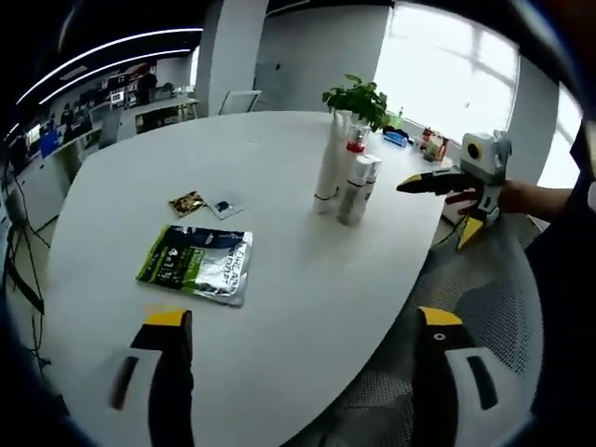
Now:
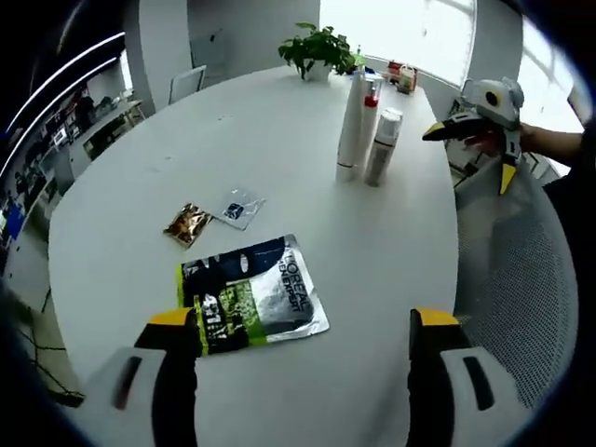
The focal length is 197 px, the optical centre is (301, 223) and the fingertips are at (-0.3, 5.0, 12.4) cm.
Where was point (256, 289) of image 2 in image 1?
[207, 257]
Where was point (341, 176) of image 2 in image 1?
[317, 207]
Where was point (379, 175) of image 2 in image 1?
[349, 213]
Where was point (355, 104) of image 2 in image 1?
[331, 144]
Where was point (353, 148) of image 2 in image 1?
[328, 184]
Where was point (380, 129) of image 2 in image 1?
[353, 171]
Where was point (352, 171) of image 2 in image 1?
[327, 206]
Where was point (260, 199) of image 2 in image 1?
[245, 205]
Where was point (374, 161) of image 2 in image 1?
[345, 199]
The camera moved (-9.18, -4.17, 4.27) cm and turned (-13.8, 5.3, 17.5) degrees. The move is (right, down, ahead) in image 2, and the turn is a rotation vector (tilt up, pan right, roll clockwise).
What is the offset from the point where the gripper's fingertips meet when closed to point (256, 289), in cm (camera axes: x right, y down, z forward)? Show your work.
Same point in image 1: (207, 257)
Lens distortion: too large to triangulate
Estimated depth ≈ 19.9 cm
Right of the camera ≈ -4.8 cm
Down from the camera ≈ 7.1 cm
From the fingertips = (right, down, depth) - fingertips = (-4.8, 7.1, 19.9) - (-0.3, 5.0, 12.4) = (-4.5, 2.1, 7.5) cm
Between the fingers? no
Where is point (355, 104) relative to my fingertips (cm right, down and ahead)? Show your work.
Same point in image 1: (331, 144)
Lens distortion: too large to triangulate
Estimated depth ≈ 20.1 cm
Right of the camera ≈ 6.5 cm
Down from the camera ≈ -14.3 cm
From the fingertips = (right, down, depth) - fingertips = (6.5, -14.3, 20.1) - (-0.3, 5.0, 12.4) = (6.8, -19.3, 7.7) cm
Between the fingers? no
